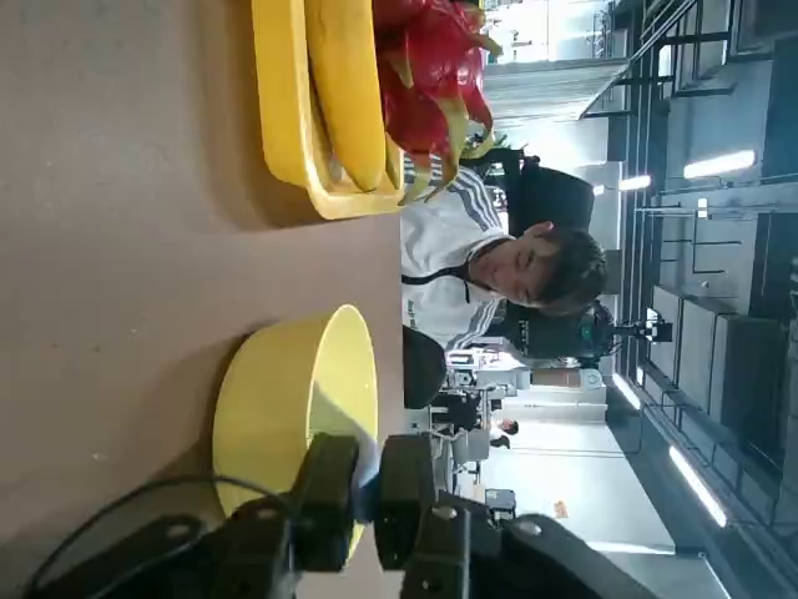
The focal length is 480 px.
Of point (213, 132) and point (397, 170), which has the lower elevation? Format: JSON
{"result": "point (213, 132)"}
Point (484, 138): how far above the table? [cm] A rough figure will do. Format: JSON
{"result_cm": 11}
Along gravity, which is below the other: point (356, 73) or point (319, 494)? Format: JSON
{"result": "point (356, 73)"}
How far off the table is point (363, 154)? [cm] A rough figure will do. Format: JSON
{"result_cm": 3}
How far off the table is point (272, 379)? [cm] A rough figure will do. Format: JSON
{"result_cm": 3}
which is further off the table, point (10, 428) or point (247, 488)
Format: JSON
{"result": "point (247, 488)"}
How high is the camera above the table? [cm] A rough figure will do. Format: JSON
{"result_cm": 11}
